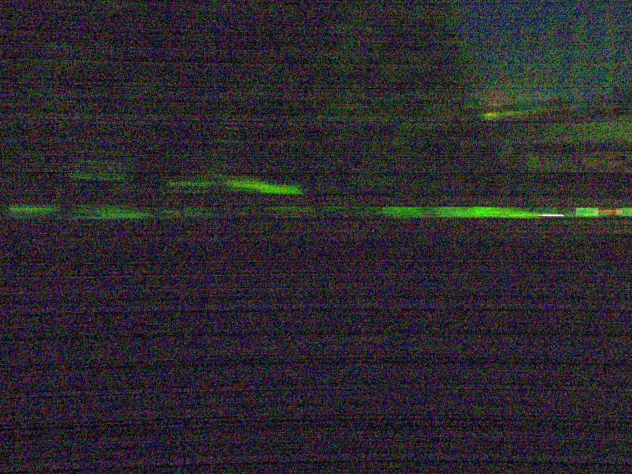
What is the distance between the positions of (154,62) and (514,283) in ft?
66.4

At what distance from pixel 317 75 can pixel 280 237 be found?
20.2 meters

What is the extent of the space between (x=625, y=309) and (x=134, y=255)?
6873 mm

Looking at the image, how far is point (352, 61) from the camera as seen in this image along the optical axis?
24.3m

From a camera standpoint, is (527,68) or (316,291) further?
(527,68)

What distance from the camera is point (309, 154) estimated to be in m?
32.0

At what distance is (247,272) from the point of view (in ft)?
31.8

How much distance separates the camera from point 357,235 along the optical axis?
10.5 m

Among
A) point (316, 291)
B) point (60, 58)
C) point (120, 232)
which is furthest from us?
point (60, 58)

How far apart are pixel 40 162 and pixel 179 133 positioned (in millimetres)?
6503

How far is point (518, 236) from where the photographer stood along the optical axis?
12294 millimetres

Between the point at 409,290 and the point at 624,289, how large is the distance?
3030 mm

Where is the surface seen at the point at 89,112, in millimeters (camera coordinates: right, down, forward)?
(-7989, -4354, 23755)

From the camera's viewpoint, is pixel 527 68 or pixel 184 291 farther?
pixel 527 68

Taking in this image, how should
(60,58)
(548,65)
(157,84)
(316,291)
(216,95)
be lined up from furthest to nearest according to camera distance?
(548,65), (216,95), (157,84), (60,58), (316,291)

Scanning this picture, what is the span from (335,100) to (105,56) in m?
8.61

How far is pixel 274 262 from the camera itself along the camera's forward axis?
32.8ft

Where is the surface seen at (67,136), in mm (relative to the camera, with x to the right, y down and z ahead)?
(-10041, -4002, 27344)

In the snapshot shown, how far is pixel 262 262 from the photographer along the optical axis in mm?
10058

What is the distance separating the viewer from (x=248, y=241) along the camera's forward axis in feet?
34.8

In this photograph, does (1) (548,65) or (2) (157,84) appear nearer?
(2) (157,84)

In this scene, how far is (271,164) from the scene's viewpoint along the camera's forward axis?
3131cm

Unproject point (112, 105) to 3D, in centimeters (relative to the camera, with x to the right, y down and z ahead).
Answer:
(-840, -534, 2765)
